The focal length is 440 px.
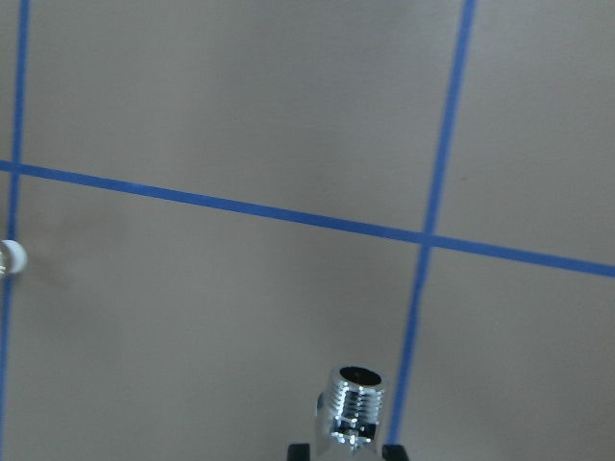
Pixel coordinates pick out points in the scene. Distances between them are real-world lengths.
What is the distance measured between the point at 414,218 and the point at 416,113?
8.8 centimetres

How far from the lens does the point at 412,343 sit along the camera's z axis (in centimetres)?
39.2

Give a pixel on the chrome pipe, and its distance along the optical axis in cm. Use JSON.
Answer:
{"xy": [353, 408], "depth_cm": 15.7}

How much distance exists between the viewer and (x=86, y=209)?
42.1cm

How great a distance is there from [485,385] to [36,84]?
1.617 ft

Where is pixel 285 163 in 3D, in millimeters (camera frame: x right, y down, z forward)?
(-19, -58, 391)

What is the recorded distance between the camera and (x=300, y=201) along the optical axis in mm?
393

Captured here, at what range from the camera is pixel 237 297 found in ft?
1.341

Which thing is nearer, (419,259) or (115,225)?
(419,259)

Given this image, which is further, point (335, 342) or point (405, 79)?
point (335, 342)

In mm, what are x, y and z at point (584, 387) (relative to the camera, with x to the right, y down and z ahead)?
(236, 135, 375)

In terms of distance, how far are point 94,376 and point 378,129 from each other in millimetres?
360

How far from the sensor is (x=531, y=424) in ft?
1.261

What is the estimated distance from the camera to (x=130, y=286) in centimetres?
42.2

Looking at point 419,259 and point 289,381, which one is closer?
point 419,259

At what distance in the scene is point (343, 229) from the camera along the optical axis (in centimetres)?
39.1

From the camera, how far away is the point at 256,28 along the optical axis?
0.383m

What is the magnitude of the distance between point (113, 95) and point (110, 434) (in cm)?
33.0
